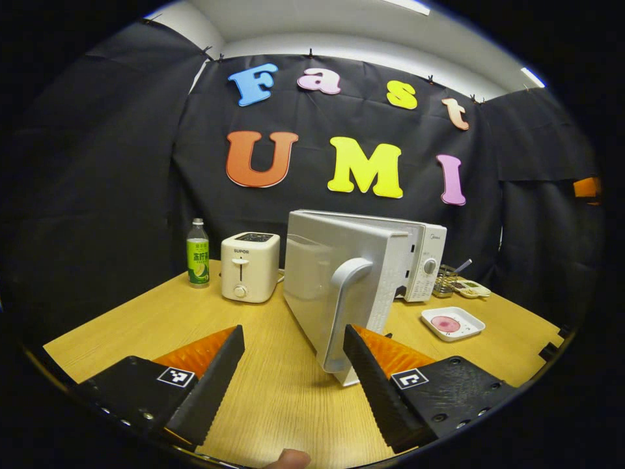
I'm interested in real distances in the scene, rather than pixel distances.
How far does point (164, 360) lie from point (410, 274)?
0.56 m

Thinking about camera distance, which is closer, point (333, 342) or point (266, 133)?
point (333, 342)

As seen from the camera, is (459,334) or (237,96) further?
(237,96)

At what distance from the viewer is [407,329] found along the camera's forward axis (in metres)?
0.38

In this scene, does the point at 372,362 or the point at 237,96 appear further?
the point at 237,96

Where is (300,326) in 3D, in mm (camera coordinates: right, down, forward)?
(-22, 210, 380)

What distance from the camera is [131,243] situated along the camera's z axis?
1.875 feet

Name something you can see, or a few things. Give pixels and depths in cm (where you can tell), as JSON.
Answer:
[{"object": "white toaster", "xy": [250, 265], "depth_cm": 43.5}, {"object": "plate", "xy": [452, 323], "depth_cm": 38.8}, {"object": "door", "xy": [318, 287]}, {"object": "green bottle", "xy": [198, 255], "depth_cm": 46.5}]

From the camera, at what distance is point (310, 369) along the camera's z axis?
0.839 feet

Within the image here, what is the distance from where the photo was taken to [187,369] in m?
0.07

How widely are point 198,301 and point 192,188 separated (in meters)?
0.61

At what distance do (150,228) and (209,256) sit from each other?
0.30m

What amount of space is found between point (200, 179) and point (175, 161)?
18.4 cm

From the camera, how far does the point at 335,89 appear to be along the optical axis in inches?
32.10

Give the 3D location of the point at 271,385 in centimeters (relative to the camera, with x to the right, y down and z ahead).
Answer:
(-5.3, 23.4, 20.9)

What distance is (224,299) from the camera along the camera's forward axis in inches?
17.56

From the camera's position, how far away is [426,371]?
6.5 cm

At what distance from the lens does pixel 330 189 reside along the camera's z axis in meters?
0.86
